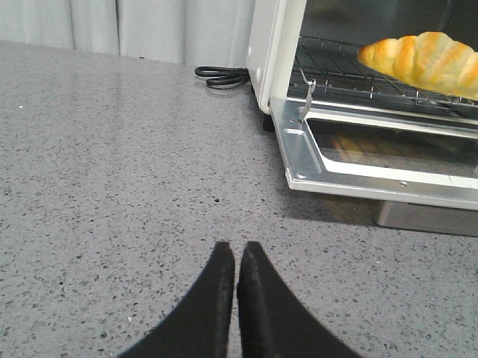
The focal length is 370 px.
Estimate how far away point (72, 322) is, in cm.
17.1
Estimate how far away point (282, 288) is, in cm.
8.5
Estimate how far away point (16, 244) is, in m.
0.209
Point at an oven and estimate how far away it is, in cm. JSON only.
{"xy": [332, 102], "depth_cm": 39.6}
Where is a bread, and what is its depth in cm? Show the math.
Position in the image: (429, 61)
Edges: (415, 86), (429, 32)
Span in the image = sqrt((429 - 415)^2 + (86 - 32)^2) = 56 px
Real span: about 5.3 cm
Depth = focal length * real span / span in the image = 370 * 5.3 / 56 = 35.0 cm
